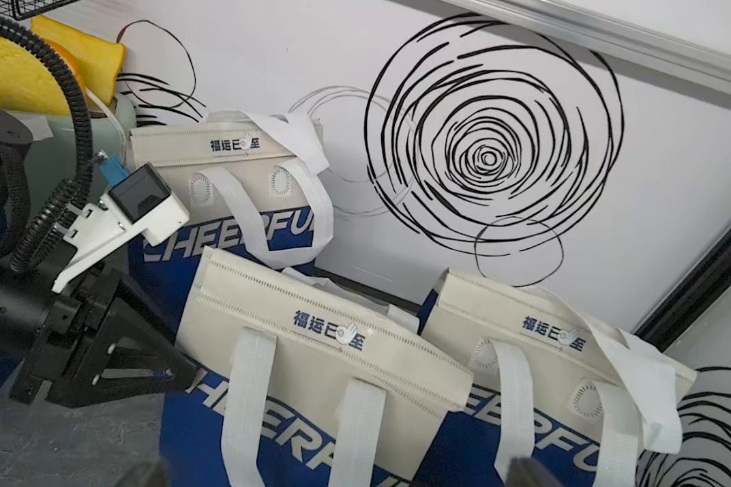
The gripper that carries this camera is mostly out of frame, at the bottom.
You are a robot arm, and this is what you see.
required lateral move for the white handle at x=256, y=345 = left
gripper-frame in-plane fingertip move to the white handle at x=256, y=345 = 5.4 centimetres left / 11.3 centimetres down
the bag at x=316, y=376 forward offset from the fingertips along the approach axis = 16.6 centimetres
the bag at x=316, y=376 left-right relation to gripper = left
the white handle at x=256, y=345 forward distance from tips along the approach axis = 16.9 centimetres
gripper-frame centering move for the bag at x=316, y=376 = 1.6 centimetres left / 13.5 centimetres down
